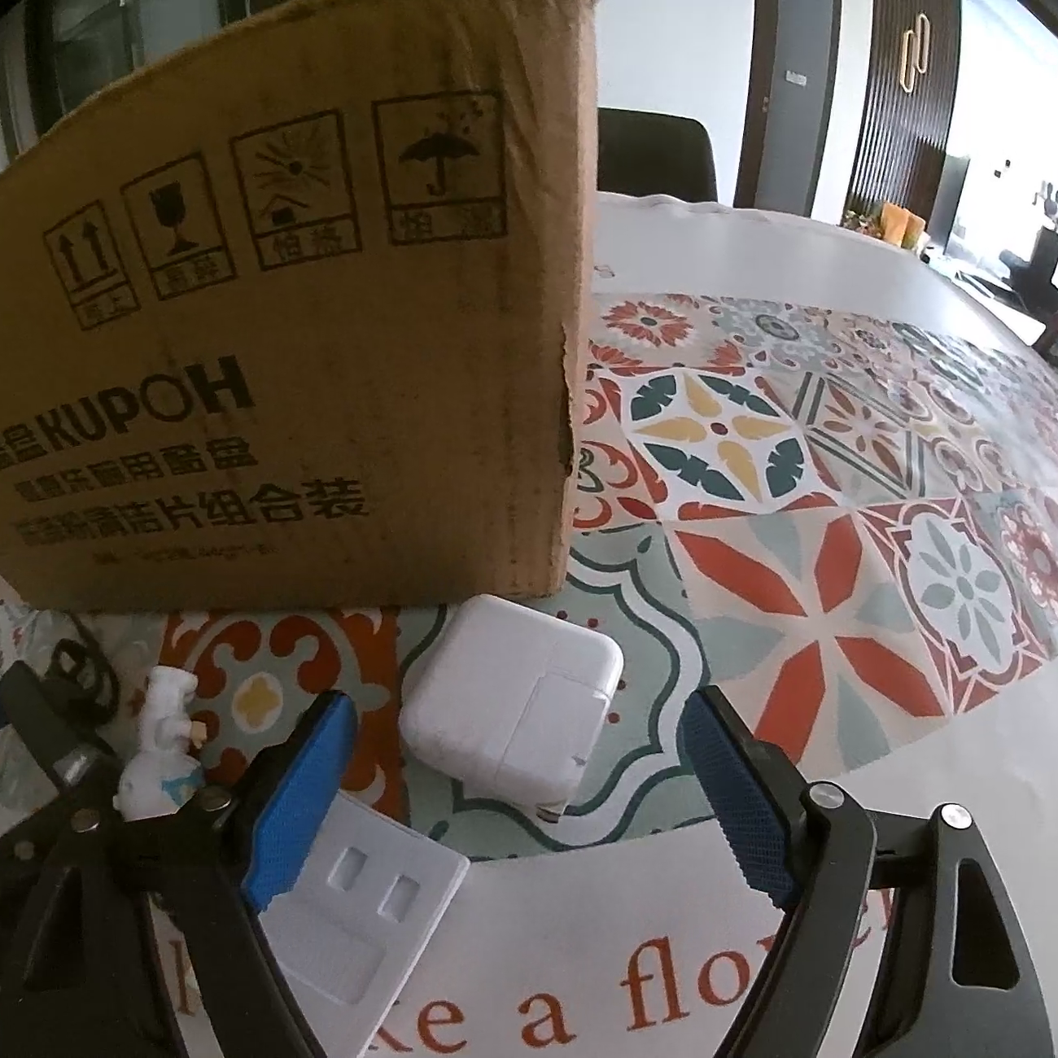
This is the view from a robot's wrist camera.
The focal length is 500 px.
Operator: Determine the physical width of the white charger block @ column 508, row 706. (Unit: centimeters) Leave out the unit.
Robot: 4.1
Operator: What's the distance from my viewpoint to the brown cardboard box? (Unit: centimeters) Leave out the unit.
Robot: 7.3
